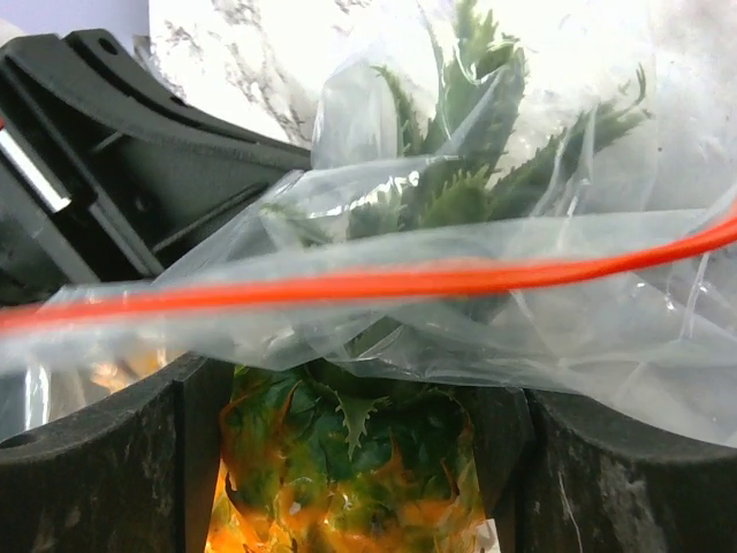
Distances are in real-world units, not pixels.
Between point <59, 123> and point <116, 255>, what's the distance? 0.048 m
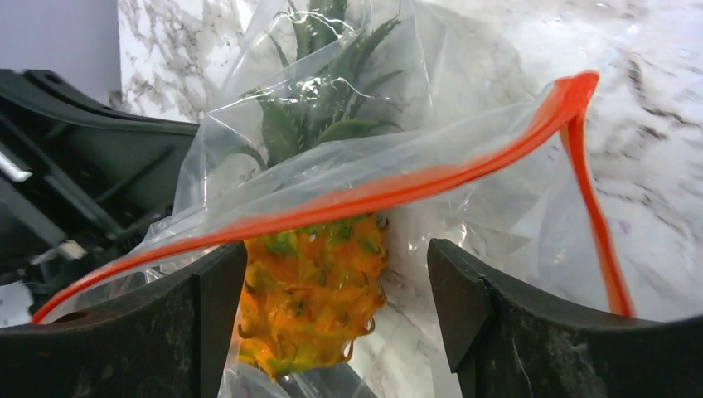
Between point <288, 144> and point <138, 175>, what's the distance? 0.086 m
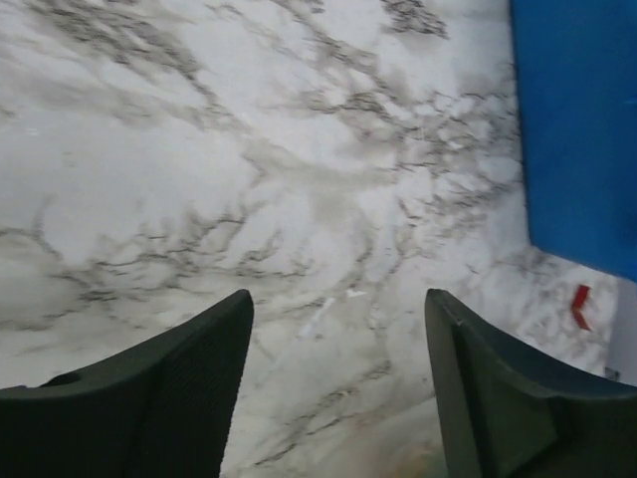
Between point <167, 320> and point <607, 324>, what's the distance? 0.725 m
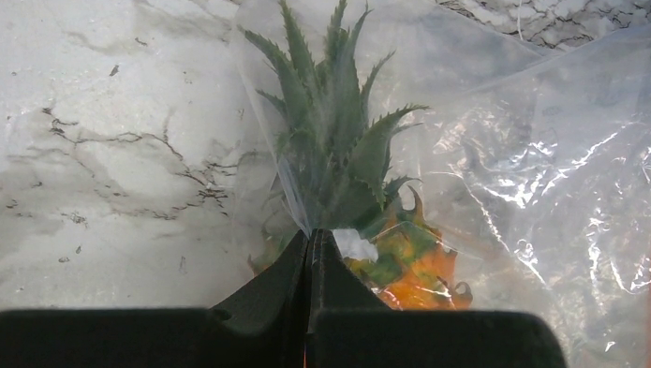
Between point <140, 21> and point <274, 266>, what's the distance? 0.165 m
